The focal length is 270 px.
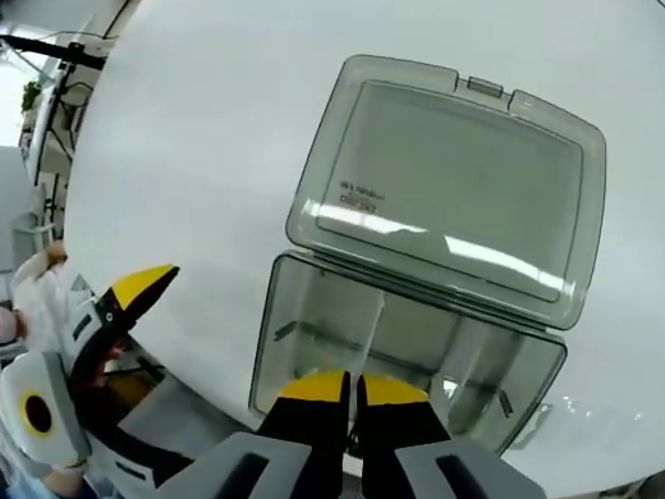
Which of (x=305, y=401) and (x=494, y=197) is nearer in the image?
(x=305, y=401)

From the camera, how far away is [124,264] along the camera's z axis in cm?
26.8

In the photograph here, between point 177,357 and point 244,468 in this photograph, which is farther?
point 177,357

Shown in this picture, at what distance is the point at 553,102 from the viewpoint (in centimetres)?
11.6

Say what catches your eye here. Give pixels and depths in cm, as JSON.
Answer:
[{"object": "lid", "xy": [449, 183], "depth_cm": 12.5}]

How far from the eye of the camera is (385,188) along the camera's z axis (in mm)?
134

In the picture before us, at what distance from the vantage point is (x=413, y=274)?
124mm

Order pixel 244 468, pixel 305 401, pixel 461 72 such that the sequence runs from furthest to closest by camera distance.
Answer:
pixel 461 72 → pixel 305 401 → pixel 244 468

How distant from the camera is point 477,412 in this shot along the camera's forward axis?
146 mm

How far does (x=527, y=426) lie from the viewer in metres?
0.097

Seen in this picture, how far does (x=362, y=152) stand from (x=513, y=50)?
0.473 feet

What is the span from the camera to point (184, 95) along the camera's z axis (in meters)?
0.218

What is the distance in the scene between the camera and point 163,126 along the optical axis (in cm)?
23.0

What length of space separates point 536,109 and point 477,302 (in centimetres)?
11.0

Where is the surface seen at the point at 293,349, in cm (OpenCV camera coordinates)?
(-3.0, 7.4, 18.9)

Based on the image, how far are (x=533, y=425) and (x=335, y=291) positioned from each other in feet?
0.502

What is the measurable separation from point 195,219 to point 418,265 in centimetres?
18.8

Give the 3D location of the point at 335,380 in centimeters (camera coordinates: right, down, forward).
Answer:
(0.1, 5.2, 10.0)
